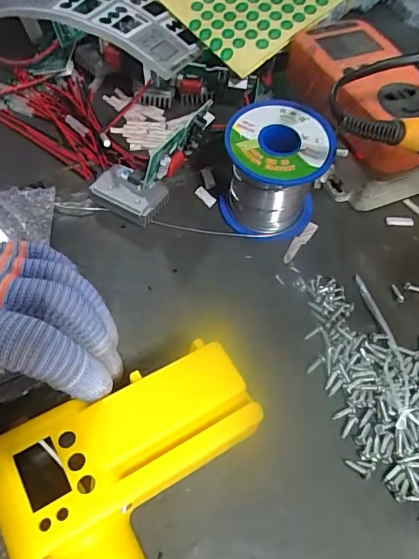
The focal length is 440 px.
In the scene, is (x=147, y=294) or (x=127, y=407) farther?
(x=147, y=294)

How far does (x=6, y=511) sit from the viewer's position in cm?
17.2

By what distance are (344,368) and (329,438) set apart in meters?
0.042

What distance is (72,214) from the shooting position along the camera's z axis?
302 mm

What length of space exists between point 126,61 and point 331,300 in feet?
0.770

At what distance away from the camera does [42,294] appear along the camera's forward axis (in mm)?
204

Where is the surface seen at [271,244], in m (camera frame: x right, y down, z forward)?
(0.042, -0.024, 0.304)

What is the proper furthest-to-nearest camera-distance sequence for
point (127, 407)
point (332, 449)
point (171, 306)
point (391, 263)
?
point (391, 263), point (171, 306), point (332, 449), point (127, 407)

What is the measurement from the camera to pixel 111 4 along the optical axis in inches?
12.85

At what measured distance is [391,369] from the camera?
0.259 metres

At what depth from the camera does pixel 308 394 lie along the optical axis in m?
0.251

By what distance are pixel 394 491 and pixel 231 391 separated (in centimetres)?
10.6

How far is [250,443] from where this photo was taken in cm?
23.3

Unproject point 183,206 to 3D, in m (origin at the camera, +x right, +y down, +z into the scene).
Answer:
(-0.019, -0.052, 0.315)

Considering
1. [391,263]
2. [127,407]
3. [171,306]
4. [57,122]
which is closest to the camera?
[127,407]

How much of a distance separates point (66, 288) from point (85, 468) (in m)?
0.083

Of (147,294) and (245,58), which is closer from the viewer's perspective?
(147,294)

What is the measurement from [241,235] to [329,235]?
63 mm

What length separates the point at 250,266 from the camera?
29.2 centimetres

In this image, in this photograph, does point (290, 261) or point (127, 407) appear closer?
point (127, 407)

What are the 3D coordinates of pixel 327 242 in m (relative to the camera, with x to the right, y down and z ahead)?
(0.082, -0.026, 0.309)

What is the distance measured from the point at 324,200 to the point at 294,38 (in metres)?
0.120

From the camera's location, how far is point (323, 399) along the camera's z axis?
0.250m
